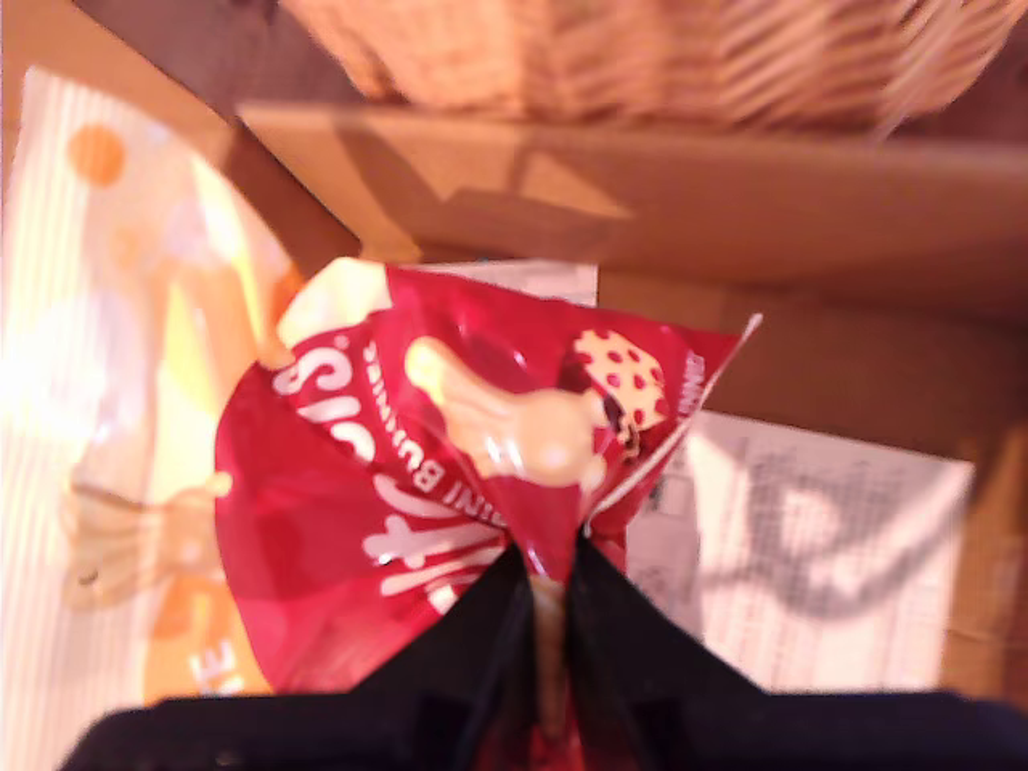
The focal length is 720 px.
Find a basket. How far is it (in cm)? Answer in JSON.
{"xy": [715, 63], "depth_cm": 14.1}
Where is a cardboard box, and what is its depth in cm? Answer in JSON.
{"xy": [879, 257], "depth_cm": 17.4}
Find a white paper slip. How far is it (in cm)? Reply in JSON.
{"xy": [569, 281], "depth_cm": 21.7}
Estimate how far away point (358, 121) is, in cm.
17.3
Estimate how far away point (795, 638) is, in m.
0.18
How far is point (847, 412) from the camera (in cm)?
18.9
